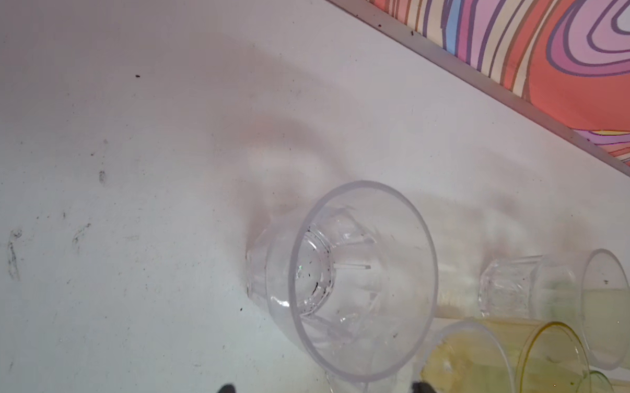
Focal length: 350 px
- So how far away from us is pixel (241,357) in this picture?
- About 0.213 m
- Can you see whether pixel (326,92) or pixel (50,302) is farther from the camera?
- Pixel (326,92)
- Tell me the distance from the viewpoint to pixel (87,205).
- About 0.186 m
